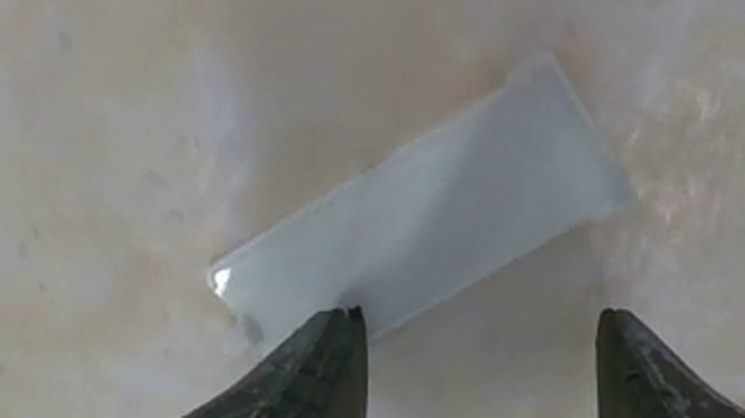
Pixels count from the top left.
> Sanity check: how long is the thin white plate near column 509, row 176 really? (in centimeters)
6.1 cm
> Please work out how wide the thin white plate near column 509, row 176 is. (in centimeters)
2.4 cm
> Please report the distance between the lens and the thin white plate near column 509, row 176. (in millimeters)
146 mm
